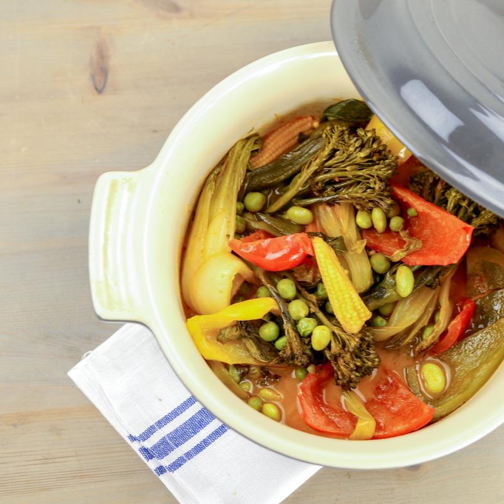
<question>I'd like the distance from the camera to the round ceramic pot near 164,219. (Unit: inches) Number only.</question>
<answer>14.8</answer>
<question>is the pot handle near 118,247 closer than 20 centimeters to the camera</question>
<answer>no</answer>
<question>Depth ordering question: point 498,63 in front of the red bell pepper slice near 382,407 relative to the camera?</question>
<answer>yes</answer>
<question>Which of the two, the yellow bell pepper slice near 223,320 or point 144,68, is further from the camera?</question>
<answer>point 144,68</answer>
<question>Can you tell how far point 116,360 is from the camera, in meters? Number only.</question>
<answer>0.427</answer>
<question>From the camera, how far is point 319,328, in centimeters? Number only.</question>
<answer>39.0</answer>
